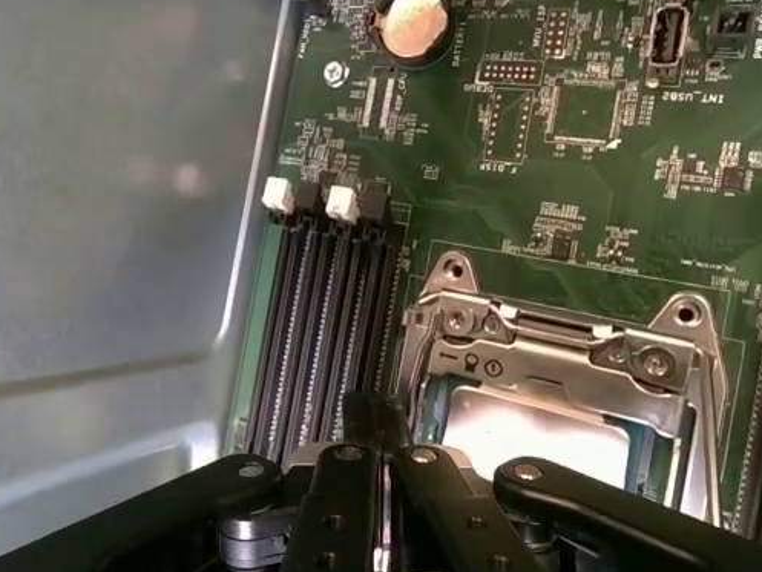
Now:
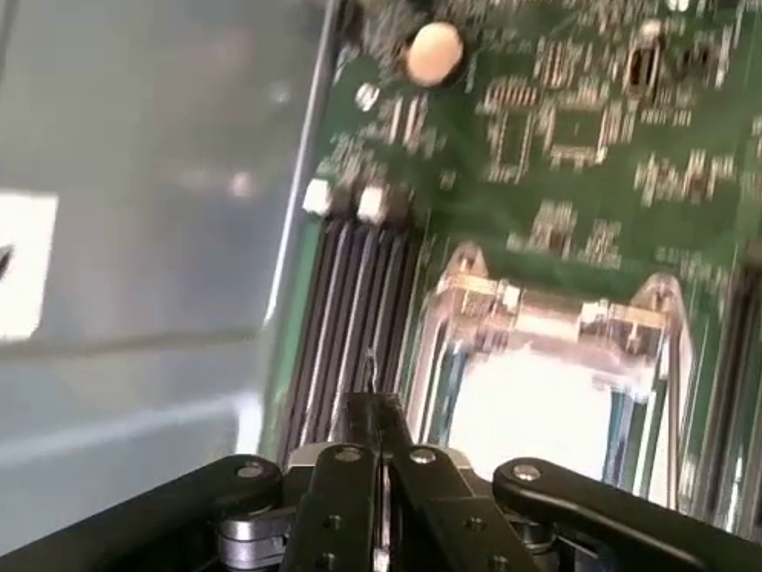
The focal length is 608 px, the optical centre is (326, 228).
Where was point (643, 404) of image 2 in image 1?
[667, 440]
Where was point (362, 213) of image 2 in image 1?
[331, 211]
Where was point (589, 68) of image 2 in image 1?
[599, 38]
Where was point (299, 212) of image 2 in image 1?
[258, 209]
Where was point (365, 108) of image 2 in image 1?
[334, 88]
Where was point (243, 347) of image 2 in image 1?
[195, 368]
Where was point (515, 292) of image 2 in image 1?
[513, 305]
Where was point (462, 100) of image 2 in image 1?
[447, 78]
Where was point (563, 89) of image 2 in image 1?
[568, 64]
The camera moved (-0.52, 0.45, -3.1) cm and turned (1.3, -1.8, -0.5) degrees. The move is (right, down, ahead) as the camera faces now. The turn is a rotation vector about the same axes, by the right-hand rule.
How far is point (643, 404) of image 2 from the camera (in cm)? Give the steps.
Match in image 1: (667, 440)
Lens distortion: small
Without the rotation = (667, 440) rotated by (-1.3, 1.8, 0.5) degrees = (694, 463)
Shift in y = 463 - 404 = 59 px
Pixels from centre = 463 - 228 = 235 px
Depth = (focal length * move down - pixels from centre * move ahead) / shift = (608 * 0.45 - 235 * (-3.1)) / 59 = (273.6 - (-728.5)) / 59 = 1002.1 / 59 = 17.0 cm
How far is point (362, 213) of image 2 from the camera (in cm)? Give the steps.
Match in image 1: (331, 211)
Lens distortion: small
Without the rotation = (331, 211) rotated by (-1.3, 1.8, 0.5) degrees = (350, 225)
Shift in x = 350 - 362 = -12 px
Pixels from centre = 350 - 326 = 24 px
Depth = (focal length * move right - pixels from centre * move ahead) / shift = (608 * (-0.52) - 24 * (-3.1)) / (-12) = (-316.16 - (-74.4)) / (-12) = -241.76 / (-12) = 20.1 cm
